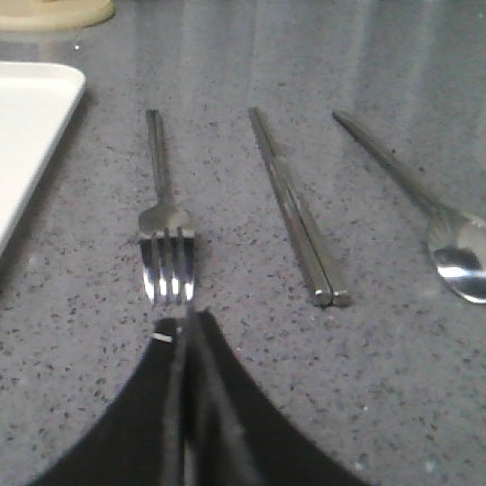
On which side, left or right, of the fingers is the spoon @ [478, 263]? Right, as far as I can tell.
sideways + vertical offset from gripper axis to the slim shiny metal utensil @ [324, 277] It's 5.5 cm to the right and 3.0 cm down.
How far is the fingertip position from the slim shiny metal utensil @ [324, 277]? About 11.4 cm.
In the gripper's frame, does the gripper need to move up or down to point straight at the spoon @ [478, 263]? To aim directly at the spoon @ [478, 263], the end effector must shift, in its own frame, down.
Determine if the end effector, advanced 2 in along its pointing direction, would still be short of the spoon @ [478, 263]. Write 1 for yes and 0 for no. 1
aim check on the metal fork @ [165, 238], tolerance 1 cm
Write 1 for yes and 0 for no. 0
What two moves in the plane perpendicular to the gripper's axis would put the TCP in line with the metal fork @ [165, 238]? The alignment correction needed for the metal fork @ [165, 238] in the gripper frame is 0.9 cm to the left and 2.1 cm down.
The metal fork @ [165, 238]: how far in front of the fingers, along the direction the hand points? Approx. 11.3 cm.
